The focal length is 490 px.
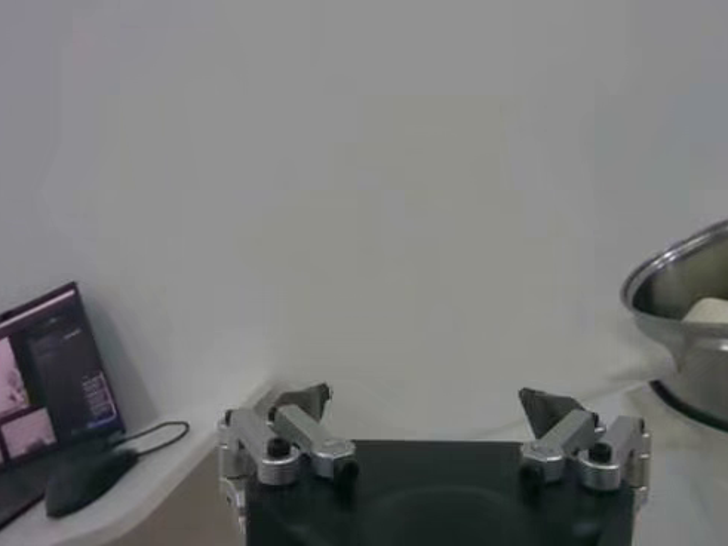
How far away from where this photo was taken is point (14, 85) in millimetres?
819

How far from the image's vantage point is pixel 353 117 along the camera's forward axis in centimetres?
69.8

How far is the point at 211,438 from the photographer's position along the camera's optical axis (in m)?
0.607

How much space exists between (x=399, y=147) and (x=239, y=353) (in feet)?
1.333

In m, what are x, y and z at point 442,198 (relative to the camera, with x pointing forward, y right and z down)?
(0.685, 0.112, -0.106)

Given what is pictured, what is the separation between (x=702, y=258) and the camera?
0.421 metres

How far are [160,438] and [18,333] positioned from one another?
363 millimetres

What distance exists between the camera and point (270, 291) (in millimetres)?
767

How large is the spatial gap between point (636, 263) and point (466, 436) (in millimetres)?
352

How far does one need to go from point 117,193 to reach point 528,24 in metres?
0.661

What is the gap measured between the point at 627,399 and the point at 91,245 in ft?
2.653

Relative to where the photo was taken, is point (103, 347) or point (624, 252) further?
point (103, 347)

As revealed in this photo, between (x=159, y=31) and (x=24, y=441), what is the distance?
0.697m

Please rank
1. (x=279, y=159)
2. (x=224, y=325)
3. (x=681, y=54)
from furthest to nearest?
1. (x=224, y=325)
2. (x=279, y=159)
3. (x=681, y=54)

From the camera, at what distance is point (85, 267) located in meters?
0.838

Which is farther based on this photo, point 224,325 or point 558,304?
point 224,325

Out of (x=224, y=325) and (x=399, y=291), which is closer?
(x=399, y=291)

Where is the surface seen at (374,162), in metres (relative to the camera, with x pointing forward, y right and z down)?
(0.700, 0.016, -0.158)

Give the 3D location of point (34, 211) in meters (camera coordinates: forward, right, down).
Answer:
(0.845, -0.537, -0.101)

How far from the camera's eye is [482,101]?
2.137 feet

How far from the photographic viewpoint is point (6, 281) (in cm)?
87.8

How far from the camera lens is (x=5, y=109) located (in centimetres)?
82.9

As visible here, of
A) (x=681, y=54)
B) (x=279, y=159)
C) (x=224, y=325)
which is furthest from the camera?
(x=224, y=325)
